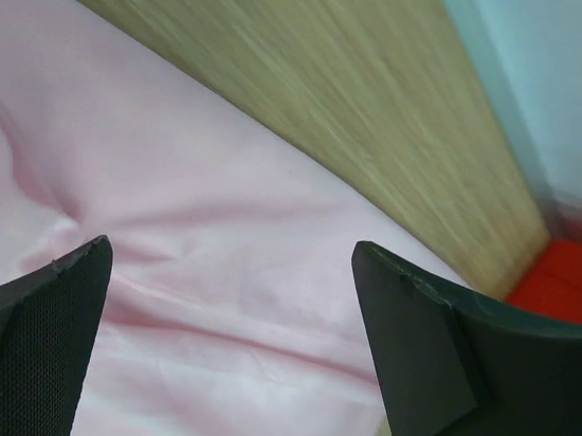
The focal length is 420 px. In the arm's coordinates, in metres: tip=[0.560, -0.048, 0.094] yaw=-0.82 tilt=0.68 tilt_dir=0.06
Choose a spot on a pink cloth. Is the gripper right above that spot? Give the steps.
Pink cloth: pixel (54, 135)
Spot straight below the gripper: (162, 179)
Offset right in the image ≈ -0.049 m
Offset up in the image ≈ 0.028 m
Image right, in the arm's axes = (cos(yaw), sin(yaw)) = (cos(-0.82), sin(-0.82)) = (0.682, -0.731)
Image up, in the arm's axes = (-sin(yaw), cos(yaw)) = (0.731, 0.682)
Move = offset right × image right + offset up × image up = -0.049 × (0.682, -0.731) + 0.028 × (0.731, 0.682) = (-0.013, 0.055) m
Goal = tip + move = (0.560, -0.048) + (-0.013, 0.055) = (0.547, 0.007) m
Length of the move = √((-0.013)² + 0.055²) = 0.057 m
Lined up (within 0.02 m)? 0.057 ≥ 0.02, so no
